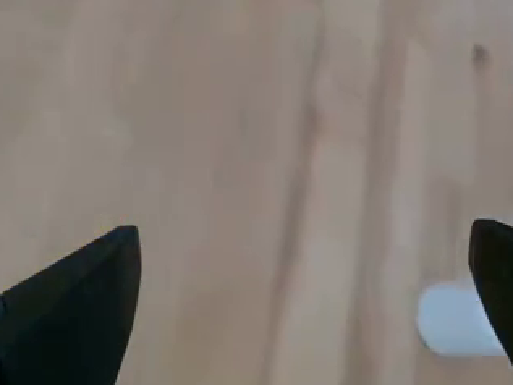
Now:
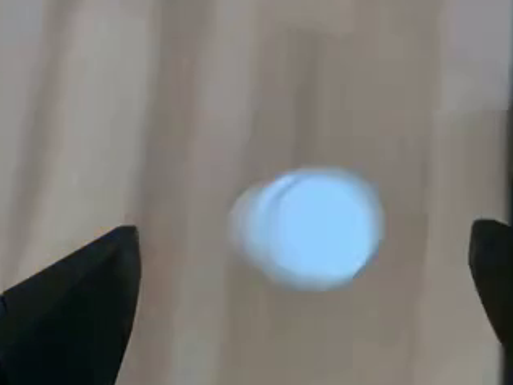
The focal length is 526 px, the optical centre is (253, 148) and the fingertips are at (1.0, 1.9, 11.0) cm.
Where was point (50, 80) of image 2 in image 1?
[301, 185]
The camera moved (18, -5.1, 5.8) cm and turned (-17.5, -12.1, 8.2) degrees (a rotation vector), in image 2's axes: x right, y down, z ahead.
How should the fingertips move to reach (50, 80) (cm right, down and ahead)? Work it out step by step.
Match in image 1: (301, 185)
Lens distortion: small
Without the rotation = (301, 185) rotated by (17.5, 12.1, -8.2) degrees = (414, 4)
Disparity in x = 414 - 50 = 364 px
Pixels from centre = 414 - 253 = 161 px
Depth = (focal length × move right - pixels from centre × move ahead) / disparity = (526 × 18 - 161 × 5.8) / 364 = (9468 - 933.8) / 364 = 8534.2 / 364 = 23.4 cm
Right of the camera = (x - centre x) × depth / focal length = (50 - 253) × 23.4 / 526 = -9.0 cm
Down from the camera = (y - centre y) × depth / focal length = (80 - 148) × 23.4 / 526 = -3.0 cm
Offset = (right, down, depth) - fingertips = (-9.0, -3.0, 23.4) - (1.0, 1.9, 11.0) = (-10.0, -4.9, 12.4) cm
Would closing now pinch that exact spot? no
